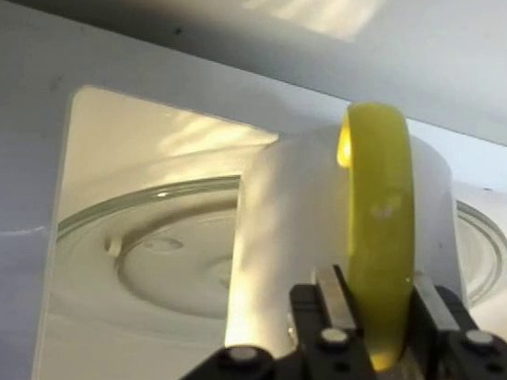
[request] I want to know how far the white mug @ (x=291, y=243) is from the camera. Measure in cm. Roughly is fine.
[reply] 18
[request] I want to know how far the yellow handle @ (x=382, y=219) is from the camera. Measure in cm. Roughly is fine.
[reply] 16
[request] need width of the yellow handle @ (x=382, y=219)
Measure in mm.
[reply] 17
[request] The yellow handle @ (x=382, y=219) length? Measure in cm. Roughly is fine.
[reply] 7
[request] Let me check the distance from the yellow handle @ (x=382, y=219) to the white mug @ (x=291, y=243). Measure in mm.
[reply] 32
